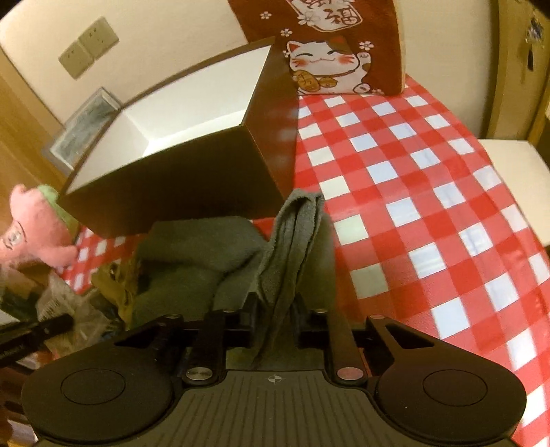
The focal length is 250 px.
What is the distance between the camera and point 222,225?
222 mm

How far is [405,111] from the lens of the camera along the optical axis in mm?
285

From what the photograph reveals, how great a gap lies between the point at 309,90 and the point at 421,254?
0.31 m

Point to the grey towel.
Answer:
(292, 247)

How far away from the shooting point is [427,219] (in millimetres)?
208

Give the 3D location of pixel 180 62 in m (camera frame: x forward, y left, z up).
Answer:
(0.464, 0.219, 0.407)

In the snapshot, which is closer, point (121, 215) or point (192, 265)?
point (192, 265)

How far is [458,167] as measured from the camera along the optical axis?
218 mm

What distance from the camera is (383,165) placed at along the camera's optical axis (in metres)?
0.26

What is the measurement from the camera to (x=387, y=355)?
65mm

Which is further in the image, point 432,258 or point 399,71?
point 399,71

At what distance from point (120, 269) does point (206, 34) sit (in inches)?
19.97

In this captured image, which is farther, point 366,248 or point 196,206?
point 196,206

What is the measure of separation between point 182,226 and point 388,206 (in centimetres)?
19.7

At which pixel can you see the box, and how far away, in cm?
(179,172), 21.7 cm

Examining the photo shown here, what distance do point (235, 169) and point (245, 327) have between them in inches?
6.00

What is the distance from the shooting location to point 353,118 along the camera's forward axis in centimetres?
30.9

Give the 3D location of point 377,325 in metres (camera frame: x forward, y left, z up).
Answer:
(0.081, -0.036, -0.030)

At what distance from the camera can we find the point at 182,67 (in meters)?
0.47
